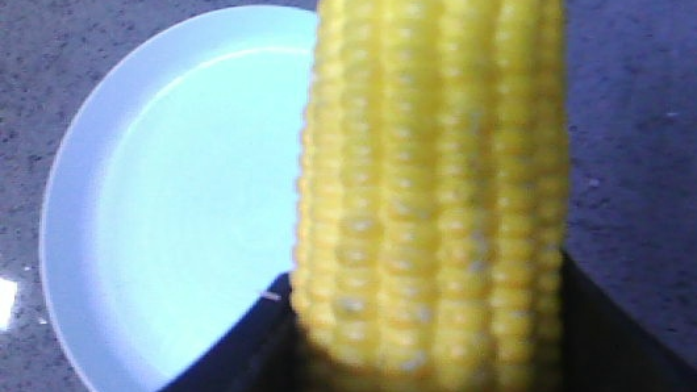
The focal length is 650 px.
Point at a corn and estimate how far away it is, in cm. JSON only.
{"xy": [434, 180], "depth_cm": 8.8}
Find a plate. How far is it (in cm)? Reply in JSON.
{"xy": [167, 213], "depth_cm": 29.2}
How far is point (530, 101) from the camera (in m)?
0.094
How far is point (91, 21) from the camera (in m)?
0.330
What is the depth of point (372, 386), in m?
0.085
